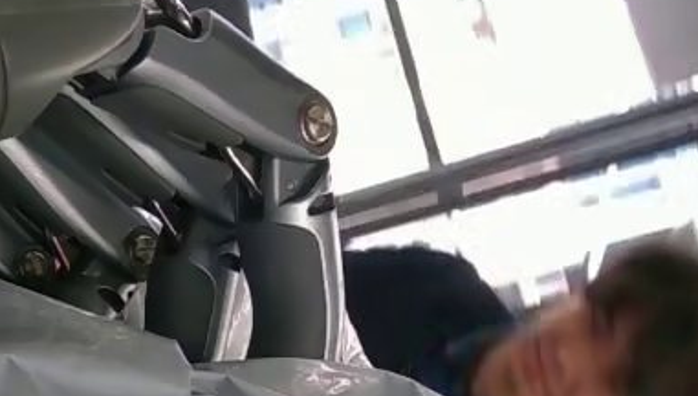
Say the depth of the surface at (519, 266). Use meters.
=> Approximately 3.16m.
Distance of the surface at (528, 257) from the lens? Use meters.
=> I'd estimate 3.16m.
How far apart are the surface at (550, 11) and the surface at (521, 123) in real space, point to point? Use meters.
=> 0.47m
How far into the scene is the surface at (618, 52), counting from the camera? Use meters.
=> 3.22m, roughly.
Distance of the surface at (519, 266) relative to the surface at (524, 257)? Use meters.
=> I get 0.04m.
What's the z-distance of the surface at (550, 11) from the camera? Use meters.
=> Close to 3.35m.
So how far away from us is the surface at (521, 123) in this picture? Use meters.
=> Roughly 3.26m.
